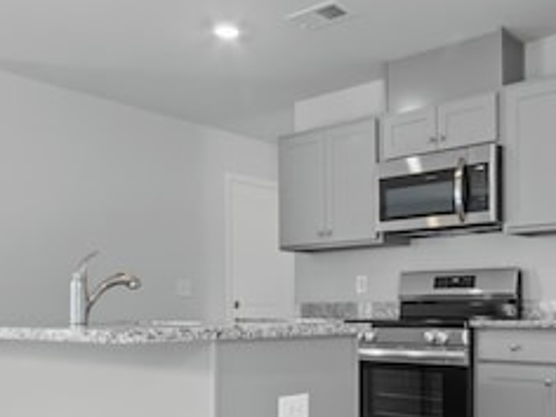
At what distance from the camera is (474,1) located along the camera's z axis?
142 inches

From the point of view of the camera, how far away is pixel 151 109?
5620mm

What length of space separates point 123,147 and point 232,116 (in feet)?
2.94

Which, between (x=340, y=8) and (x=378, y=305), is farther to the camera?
(x=378, y=305)

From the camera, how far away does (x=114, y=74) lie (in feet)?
15.7

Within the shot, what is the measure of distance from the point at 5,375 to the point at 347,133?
2.61 m

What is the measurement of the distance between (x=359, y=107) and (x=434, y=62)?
2.68 feet

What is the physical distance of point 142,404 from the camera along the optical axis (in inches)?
80.6

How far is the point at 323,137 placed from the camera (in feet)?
15.3

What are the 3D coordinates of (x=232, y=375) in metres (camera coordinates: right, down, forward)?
(-0.12, 0.46, 1.87)

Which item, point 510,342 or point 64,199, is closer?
point 510,342

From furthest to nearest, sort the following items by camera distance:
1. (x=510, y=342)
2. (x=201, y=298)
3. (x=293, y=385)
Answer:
(x=201, y=298) > (x=510, y=342) > (x=293, y=385)

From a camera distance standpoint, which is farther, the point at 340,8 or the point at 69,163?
the point at 69,163

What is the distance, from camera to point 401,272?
4441 millimetres

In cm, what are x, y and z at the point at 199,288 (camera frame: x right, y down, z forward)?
(-63, 68, 580)

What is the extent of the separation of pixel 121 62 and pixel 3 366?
240 cm

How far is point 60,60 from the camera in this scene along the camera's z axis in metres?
4.57

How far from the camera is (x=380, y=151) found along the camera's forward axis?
434 centimetres

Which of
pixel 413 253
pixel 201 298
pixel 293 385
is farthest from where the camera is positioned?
pixel 201 298

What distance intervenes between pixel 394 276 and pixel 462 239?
0.55 meters

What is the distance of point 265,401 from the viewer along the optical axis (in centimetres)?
195

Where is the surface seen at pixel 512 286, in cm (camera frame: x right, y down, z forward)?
(133, 44, 385)

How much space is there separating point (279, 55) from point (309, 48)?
0.21 metres
